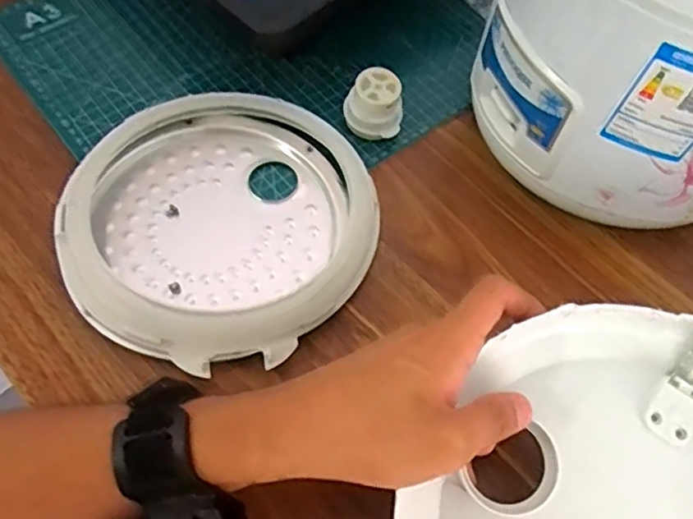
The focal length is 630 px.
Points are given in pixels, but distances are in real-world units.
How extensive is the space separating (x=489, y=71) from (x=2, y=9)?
1.258 ft

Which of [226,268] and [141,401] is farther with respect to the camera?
[226,268]

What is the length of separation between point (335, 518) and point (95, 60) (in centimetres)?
38.2

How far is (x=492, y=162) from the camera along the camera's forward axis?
0.453 meters

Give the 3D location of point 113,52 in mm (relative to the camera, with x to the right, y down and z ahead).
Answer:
(-181, -160, 487)

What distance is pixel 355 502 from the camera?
0.336 metres

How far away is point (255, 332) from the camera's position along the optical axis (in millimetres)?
351

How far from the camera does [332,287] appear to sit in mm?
364

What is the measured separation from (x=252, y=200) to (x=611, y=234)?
245 mm

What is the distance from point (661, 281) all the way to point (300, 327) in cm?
24.4

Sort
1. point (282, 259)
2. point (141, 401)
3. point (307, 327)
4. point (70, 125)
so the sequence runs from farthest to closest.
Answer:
point (70, 125) → point (282, 259) → point (307, 327) → point (141, 401)

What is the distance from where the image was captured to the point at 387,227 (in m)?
0.422

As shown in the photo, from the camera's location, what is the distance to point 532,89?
358 mm

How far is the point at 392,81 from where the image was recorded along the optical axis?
1.426ft

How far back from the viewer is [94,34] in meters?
0.495

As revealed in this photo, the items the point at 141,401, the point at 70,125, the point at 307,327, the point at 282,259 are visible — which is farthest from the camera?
the point at 70,125

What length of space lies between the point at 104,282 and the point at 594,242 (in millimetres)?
316

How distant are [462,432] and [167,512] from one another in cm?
13.4

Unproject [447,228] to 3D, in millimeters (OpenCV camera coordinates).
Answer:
(69, -21, 431)

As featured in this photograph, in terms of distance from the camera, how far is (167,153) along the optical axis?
0.440 m

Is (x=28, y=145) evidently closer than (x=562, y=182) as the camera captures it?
No

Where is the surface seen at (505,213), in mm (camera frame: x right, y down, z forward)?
(111, -32, 438)
